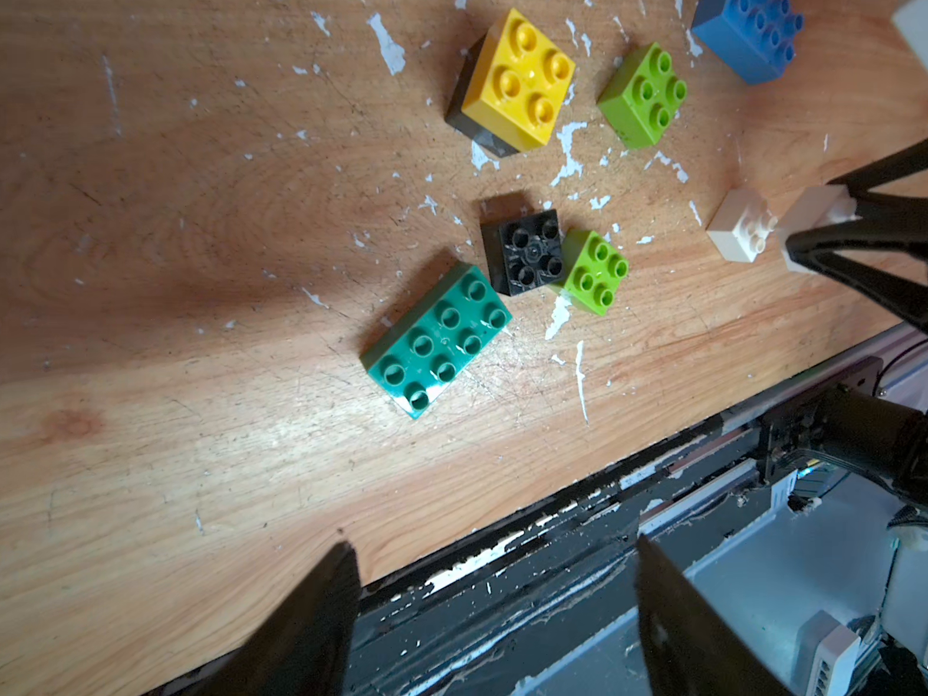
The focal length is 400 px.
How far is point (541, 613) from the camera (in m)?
0.272
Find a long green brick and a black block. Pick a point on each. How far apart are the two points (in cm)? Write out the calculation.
Long green brick: at (450, 326), depth ~ 17.2 cm
Black block: at (520, 242), depth ~ 18.3 cm
Difference across the image ~ 4.8 cm
Depth difference = 18.3 - 17.2 = 1.1 cm
Distance = sqrt(difference across the image**2 + depth difference**2) = sqrt(4.8**2 + 1.1**2) = 4.9 cm
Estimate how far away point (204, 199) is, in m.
0.143
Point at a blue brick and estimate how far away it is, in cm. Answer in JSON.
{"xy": [749, 26], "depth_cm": 21.6}
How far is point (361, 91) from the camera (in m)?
0.158
